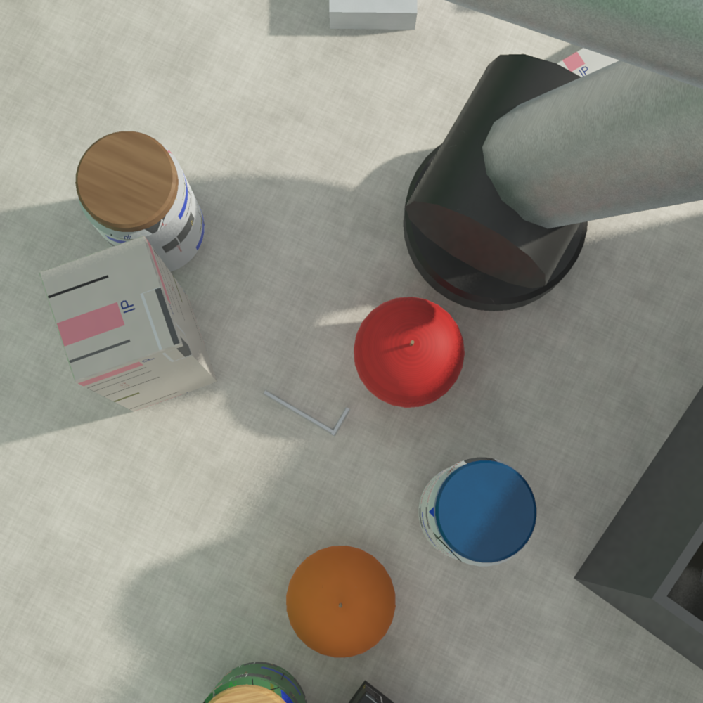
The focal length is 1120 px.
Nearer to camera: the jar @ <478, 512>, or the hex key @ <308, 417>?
The jar
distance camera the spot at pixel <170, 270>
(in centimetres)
Around 86.7 cm
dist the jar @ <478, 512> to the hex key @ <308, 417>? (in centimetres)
Around 18.8 cm
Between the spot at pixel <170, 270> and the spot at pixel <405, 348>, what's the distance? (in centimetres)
Around 20.3 cm
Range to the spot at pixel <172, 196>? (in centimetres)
Around 74.9 cm
